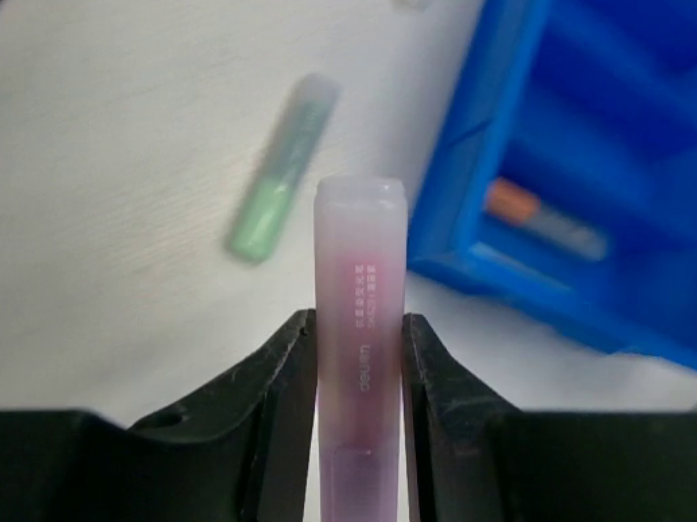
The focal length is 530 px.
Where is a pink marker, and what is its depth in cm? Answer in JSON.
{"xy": [361, 213], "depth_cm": 12.8}
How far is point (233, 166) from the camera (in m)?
0.304
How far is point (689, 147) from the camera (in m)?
0.392
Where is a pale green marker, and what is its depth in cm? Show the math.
Location: (265, 207)
Opposite edges: (245, 258), (322, 76)
Size in pixels = √((322 − 245)² + (258 − 76)²) = 198 px
Physical size ≈ 12.4 cm
Depth = focal length × physical size / size in pixels = 530 × 12.4 / 198 = 33.2 cm
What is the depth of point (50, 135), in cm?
26.8
